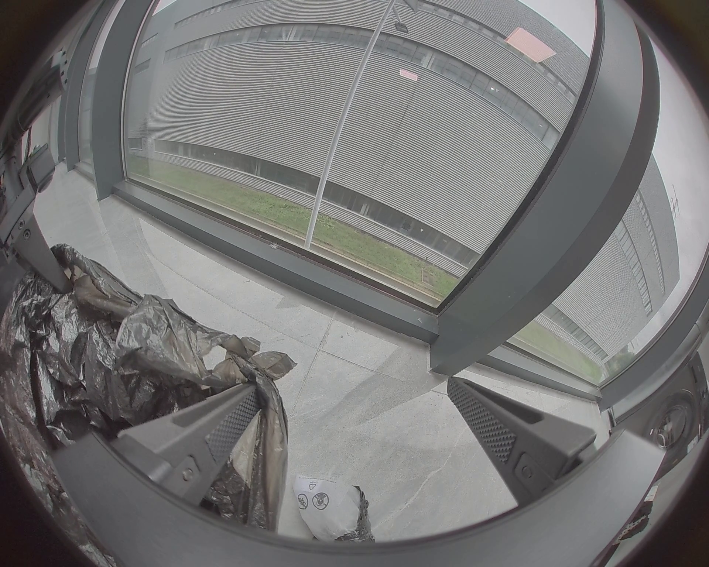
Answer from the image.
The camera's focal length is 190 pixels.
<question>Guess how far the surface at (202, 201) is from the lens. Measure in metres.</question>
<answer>Approx. 0.466 metres.</answer>
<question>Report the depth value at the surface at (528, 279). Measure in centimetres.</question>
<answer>Approx. 23.4 centimetres.</answer>
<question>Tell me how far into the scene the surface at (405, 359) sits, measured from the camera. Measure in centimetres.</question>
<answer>Approx. 40.4 centimetres.</answer>
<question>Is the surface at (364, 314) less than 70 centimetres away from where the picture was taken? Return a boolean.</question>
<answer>True</answer>
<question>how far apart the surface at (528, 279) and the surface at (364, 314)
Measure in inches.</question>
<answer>Approx. 13.2 inches.</answer>
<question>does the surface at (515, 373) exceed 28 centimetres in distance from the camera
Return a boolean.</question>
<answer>True</answer>
